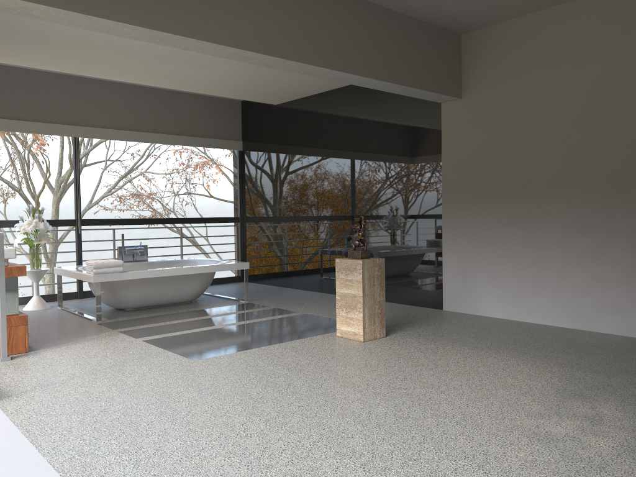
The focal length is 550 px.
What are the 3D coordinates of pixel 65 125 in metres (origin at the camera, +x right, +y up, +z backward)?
(-3.34, 1.42, -7.28)

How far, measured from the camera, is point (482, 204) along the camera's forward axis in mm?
5770

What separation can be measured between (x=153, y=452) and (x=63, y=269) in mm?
4526

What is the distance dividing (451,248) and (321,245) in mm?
2160

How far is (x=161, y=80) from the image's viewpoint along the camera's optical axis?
6.81 meters

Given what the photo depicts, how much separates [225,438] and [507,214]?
12.8ft

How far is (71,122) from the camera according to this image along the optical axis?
7.34 metres

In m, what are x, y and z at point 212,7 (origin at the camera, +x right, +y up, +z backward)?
(-0.75, 1.60, -3.90)

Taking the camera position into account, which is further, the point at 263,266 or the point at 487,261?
the point at 263,266

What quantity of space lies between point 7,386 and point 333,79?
3521 millimetres

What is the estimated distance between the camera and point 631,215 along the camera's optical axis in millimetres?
4697

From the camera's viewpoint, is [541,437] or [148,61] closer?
[541,437]

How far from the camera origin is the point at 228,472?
91.2 inches

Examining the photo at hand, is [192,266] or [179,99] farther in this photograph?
[179,99]

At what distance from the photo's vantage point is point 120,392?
11.2ft

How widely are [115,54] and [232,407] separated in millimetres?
4186

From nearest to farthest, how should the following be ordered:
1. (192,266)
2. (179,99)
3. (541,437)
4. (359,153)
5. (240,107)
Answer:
(541,437)
(192,266)
(359,153)
(179,99)
(240,107)

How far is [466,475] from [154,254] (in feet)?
27.0

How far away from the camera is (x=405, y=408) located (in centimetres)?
305

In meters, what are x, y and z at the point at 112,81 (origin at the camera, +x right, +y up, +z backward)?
(-2.87, 2.11, -7.69)

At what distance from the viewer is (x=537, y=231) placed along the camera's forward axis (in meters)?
5.33

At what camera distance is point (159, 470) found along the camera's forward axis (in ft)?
7.70

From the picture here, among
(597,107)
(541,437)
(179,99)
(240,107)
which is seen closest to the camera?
(541,437)
